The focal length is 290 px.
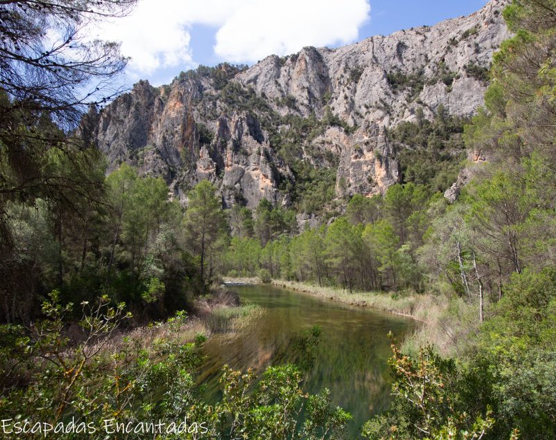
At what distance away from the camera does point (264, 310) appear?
943 inches

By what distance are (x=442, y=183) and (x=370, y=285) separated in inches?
1442

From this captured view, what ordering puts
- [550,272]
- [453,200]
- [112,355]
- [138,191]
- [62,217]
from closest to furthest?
1. [112,355]
2. [62,217]
3. [550,272]
4. [138,191]
5. [453,200]

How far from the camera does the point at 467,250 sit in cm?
1431

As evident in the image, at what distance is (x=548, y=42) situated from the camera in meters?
8.85

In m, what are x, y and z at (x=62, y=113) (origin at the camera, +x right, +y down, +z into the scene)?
(-2.77, -1.37, 3.79)

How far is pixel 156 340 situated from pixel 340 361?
1070 cm

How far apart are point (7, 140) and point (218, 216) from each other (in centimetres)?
2556

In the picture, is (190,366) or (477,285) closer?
(190,366)

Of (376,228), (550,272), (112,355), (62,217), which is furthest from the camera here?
(376,228)

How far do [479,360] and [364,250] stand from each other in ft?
104

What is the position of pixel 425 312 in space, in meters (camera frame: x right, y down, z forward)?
(10.43, 6.57, 20.77)

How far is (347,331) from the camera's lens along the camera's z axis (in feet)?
59.0

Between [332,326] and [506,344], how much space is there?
1289 centimetres

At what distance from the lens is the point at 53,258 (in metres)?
12.7

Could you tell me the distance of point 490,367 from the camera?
5.62 meters

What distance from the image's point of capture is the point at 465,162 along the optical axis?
19411mm

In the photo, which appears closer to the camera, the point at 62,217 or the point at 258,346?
the point at 62,217

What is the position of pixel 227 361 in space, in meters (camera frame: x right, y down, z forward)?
(-2.04, 5.76, 11.94)

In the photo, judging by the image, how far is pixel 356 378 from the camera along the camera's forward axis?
35.7 feet

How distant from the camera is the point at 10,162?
3688 millimetres

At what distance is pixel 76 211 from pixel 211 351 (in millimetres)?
10954

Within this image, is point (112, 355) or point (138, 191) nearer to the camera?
point (112, 355)
